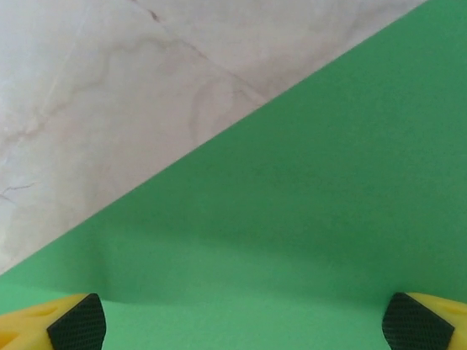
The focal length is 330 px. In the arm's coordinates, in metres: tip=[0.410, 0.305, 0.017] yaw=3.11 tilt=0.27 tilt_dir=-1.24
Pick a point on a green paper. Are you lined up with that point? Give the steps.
Green paper: at (249, 267)
Spot straight below the gripper: (248, 304)
Gap right in the image ~ 0.001 m
Gap up in the image ~ 0.011 m
Image right, in the arm's axes = (cos(yaw), sin(yaw)) = (cos(3.11), sin(3.11)) = (-1.000, 0.032)
Image up, in the arm's axes = (-sin(yaw), cos(yaw)) = (-0.032, -1.000)
Move = gap right * image right + gap up * image up = 0.001 * (-1.000, 0.032) + 0.011 * (-0.032, -1.000) = (-0.001, -0.011) m
New position = tip + move = (0.410, 0.305) + (-0.001, -0.011) = (0.409, 0.294) m
Length of the move = sqrt((-0.001)**2 + (-0.011)**2) = 0.011 m
Lined up (within 0.02 m)? 0.011 < 0.02, so yes
